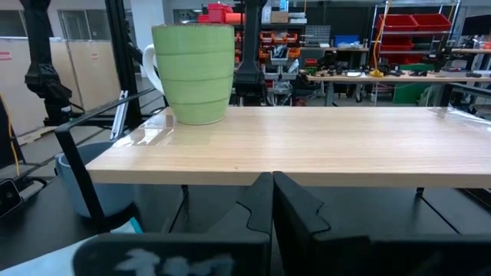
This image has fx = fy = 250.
### To centre the handle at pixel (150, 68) in a zoomed-in view, which direction should the image itself be dragged, left or right?
Right.

### If the camera pans steadily, which direction, right or left, makes the handle drop out of view soonest?
Right.

